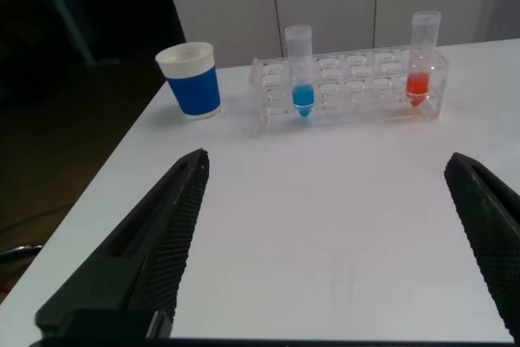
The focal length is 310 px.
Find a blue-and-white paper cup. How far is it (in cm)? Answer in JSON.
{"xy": [186, 62], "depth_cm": 40.1}
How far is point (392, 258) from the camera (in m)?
0.255
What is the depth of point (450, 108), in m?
0.420
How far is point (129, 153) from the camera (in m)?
0.415
